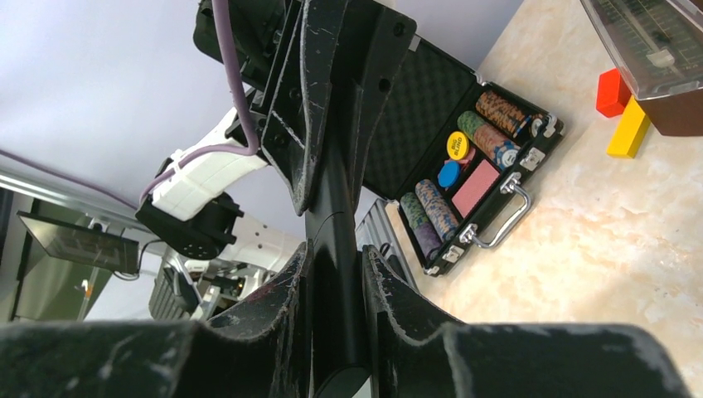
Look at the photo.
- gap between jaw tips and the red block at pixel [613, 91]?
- 43.5 cm in a straight line.
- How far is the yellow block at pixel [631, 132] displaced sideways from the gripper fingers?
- Best guess: 31.3 cm to the right.
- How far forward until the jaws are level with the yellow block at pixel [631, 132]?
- Close to 22.9 cm.
